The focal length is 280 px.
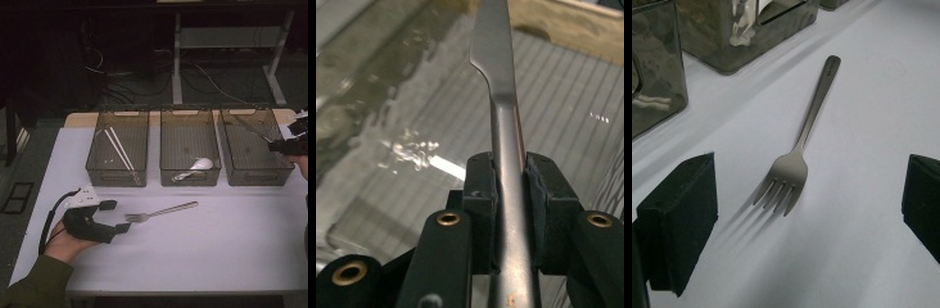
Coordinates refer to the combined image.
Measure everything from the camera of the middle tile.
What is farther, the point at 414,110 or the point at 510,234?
the point at 414,110

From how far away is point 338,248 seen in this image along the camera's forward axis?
18.8cm

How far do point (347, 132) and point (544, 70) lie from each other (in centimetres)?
17.3

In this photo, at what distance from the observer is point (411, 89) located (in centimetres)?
23.4

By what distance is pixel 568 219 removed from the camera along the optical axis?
2.84 inches

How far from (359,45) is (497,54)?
0.315 ft

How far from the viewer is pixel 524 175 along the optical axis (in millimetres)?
107

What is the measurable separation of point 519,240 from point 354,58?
0.165 m

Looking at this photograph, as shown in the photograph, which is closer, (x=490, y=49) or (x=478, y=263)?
(x=478, y=263)

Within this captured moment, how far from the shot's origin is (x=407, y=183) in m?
0.206

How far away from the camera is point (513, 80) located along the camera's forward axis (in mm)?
144

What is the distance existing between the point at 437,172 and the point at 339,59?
9.8cm

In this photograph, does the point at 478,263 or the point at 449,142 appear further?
the point at 449,142

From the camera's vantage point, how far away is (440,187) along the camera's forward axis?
20.2 cm

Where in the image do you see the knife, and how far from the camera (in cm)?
(497, 77), 14.4 cm

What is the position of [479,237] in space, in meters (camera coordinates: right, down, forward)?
(0.003, 0.022, 0.074)

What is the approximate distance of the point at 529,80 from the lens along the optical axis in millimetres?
241

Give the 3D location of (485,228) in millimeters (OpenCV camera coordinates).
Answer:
(4, 20, 74)
